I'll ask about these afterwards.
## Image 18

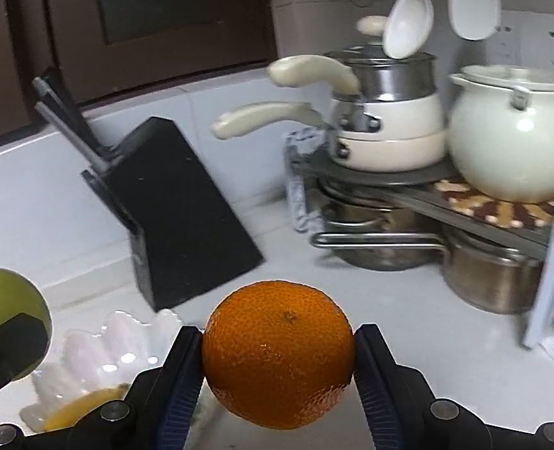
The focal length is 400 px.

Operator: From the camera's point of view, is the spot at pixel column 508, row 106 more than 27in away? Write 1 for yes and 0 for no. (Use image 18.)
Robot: 0
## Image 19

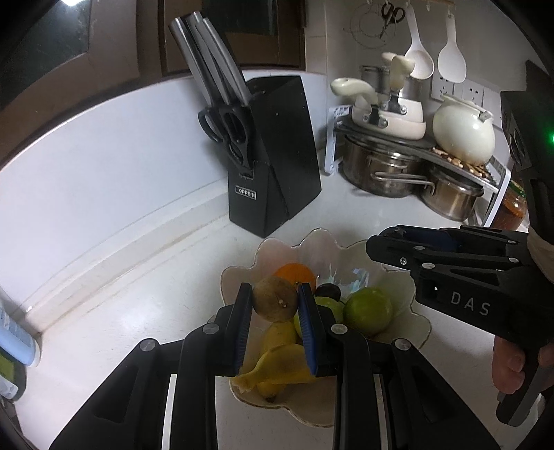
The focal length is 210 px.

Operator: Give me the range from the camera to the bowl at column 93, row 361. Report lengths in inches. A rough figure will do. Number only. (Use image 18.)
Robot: 15
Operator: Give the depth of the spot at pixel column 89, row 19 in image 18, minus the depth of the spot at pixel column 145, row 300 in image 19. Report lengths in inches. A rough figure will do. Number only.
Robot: 9
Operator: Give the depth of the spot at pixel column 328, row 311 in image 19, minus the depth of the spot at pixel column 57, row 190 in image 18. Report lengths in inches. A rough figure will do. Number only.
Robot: -15
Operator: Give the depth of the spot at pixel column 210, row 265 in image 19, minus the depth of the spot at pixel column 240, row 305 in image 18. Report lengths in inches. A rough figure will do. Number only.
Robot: 7
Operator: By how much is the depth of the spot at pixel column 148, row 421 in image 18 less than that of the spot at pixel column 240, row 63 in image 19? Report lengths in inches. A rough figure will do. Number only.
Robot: 9
